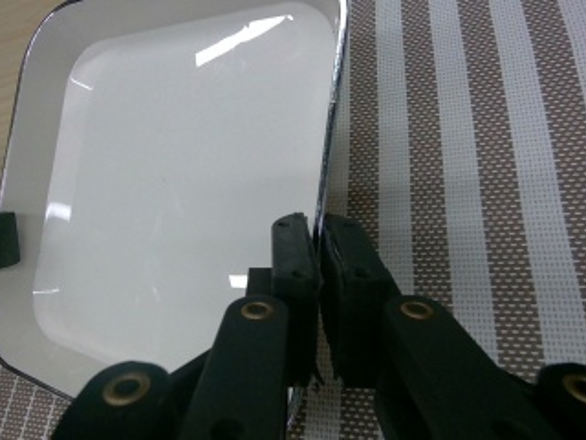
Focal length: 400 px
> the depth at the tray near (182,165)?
16.3 cm
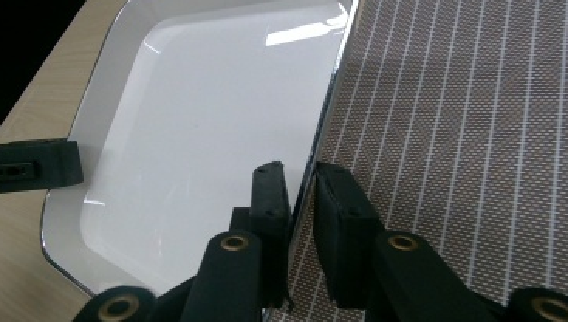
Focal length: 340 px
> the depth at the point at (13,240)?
31.4 cm
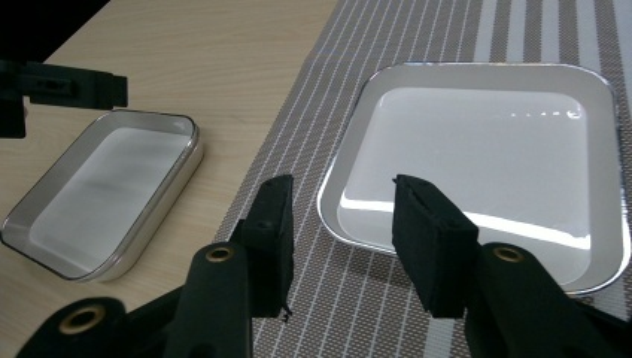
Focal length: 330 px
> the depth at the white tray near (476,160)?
20.7 cm
